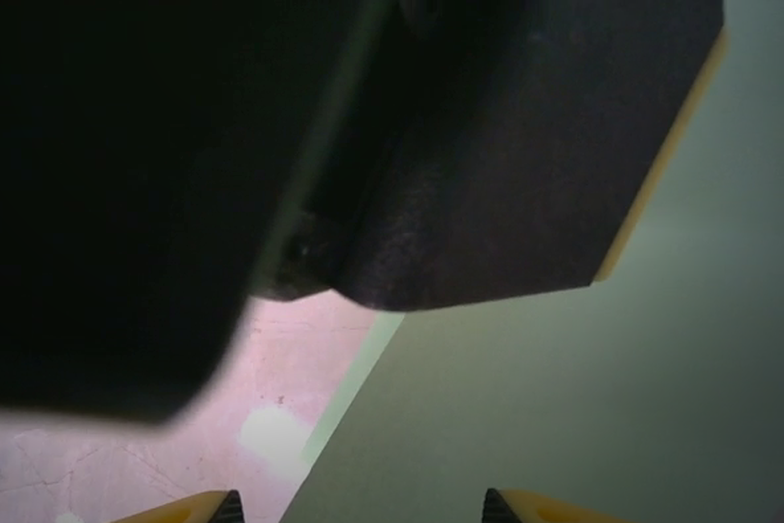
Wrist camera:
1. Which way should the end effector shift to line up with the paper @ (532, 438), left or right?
It's right for the paper @ (532, 438).
